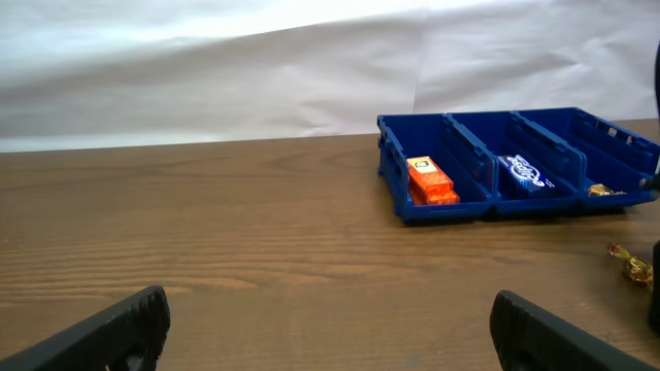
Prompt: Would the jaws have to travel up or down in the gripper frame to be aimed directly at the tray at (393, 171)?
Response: Move the gripper down.

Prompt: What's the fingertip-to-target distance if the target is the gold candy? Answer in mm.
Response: I'd put it at 366 mm.

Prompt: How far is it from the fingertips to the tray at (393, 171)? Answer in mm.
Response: Around 331 mm to the tray.

